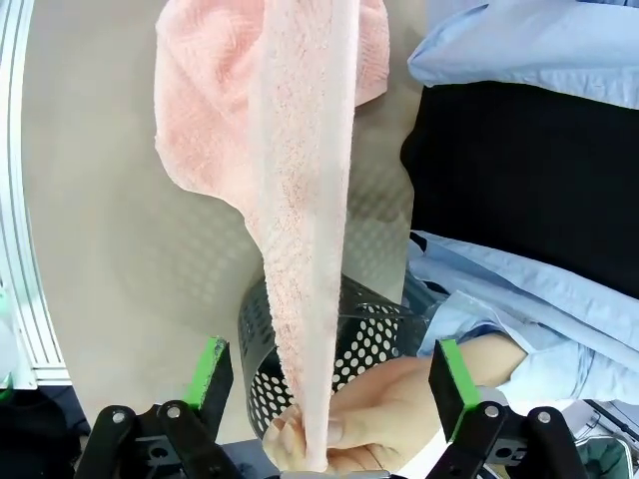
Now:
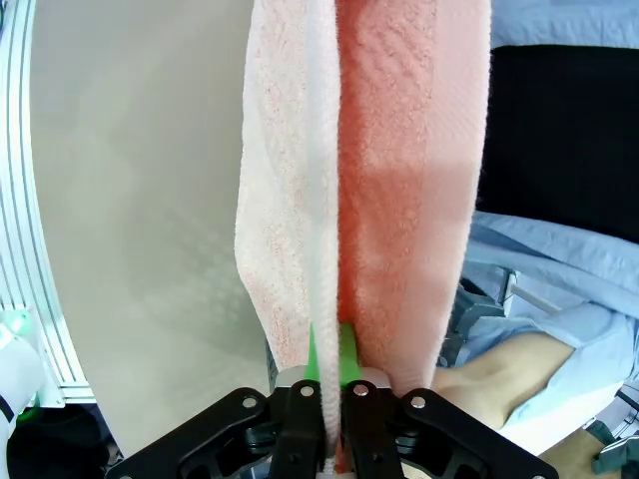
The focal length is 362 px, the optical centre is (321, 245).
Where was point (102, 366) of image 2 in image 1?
[78, 345]
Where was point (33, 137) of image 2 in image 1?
[25, 115]
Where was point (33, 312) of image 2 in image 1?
[10, 292]
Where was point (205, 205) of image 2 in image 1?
[187, 189]
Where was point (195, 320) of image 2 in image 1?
[171, 301]
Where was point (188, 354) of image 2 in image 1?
[162, 335]
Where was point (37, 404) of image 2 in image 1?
[10, 386]
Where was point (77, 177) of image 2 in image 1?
[65, 157]
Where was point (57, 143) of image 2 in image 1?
[48, 122]
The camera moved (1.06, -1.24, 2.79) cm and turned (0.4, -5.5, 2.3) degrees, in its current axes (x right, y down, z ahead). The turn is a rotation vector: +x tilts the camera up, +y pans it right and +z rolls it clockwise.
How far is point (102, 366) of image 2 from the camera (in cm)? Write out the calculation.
In image 1: (78, 345)
Lens distortion: too large to triangulate
Depth by eye ≈ 45.6 cm
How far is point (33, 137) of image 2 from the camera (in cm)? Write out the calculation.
In image 1: (25, 115)
Lens distortion: too large to triangulate
Depth by eye ≈ 34.6 cm
